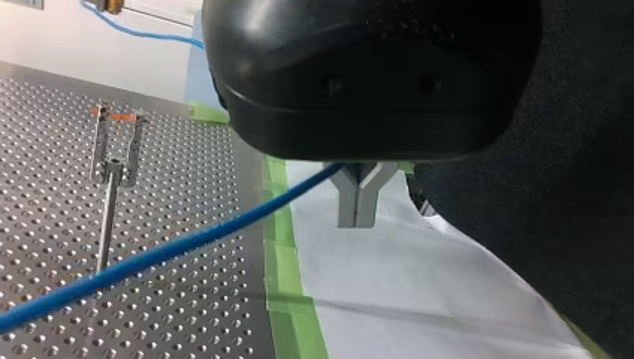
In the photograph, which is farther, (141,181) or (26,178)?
(141,181)

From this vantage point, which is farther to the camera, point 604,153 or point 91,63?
point 91,63

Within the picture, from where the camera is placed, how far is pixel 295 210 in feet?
2.05

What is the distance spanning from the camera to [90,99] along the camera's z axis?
27.42 inches

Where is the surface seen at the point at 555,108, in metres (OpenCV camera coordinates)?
(0.329, -0.120, 0.644)

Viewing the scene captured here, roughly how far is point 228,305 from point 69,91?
476 mm

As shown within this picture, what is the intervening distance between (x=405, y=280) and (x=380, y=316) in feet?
0.31

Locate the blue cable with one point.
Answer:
(186,247)

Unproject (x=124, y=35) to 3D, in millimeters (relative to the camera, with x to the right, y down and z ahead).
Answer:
(-488, -393, 1130)

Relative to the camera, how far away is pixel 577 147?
2.057 feet

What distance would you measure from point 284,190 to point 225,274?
215 millimetres

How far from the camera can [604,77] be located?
1.921 ft

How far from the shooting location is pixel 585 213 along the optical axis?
0.63 m

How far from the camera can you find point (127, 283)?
416 millimetres

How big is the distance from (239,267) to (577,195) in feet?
1.56

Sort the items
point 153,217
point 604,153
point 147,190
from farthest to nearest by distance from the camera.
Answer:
point 604,153
point 147,190
point 153,217

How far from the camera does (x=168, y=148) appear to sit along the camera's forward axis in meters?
0.65

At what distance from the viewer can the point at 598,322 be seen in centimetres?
61.2
